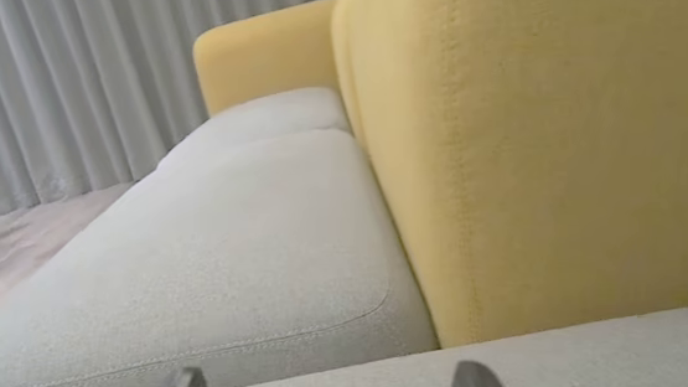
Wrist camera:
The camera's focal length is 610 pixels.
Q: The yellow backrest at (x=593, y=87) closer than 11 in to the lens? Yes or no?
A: No
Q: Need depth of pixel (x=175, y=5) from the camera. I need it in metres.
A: 3.591
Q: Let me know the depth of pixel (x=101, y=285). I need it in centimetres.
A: 69.4
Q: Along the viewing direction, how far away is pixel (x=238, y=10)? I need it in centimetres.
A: 361.2
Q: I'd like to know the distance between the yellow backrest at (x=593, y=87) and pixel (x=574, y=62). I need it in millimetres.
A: 22
